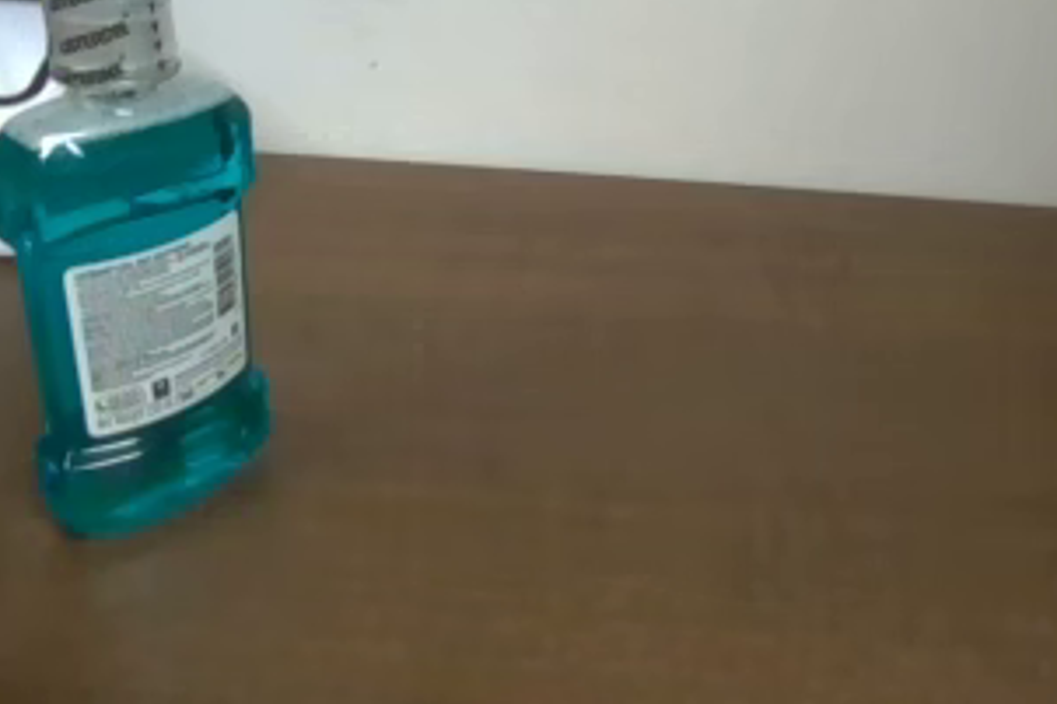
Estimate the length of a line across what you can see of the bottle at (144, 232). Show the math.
True size ~ 6.6 cm
Edges: (5, 241), (242, 226)
Size in pixels = sqrt((242 - 5)**2 + (241 - 226)**2) = 237 px
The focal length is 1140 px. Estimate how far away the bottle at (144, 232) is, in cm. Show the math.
Depth = focal length * true size / size in pixels = 1140 * 6.6 / 237 = 31.7 cm
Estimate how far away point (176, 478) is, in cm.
35.5
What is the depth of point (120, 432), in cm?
33.9
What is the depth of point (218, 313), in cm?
35.0
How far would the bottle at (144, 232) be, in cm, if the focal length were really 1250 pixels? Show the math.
Depth = focal length * true size / size in pixels = 1250 * 6.6 / 237 = 34.8 cm
